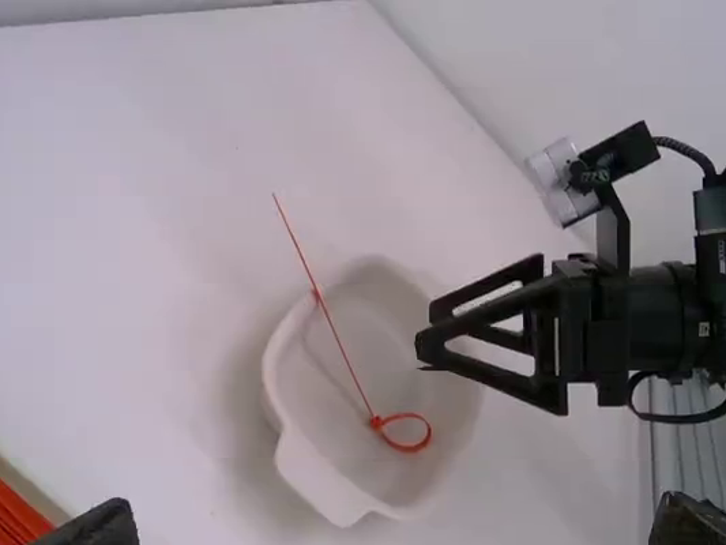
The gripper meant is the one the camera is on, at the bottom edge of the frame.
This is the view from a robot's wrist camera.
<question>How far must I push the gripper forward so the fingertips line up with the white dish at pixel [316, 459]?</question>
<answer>0.152 meters</answer>
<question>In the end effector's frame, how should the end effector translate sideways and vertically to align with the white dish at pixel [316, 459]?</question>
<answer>left 0.041 meters; down 0.111 meters</answer>
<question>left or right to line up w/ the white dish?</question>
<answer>left</answer>
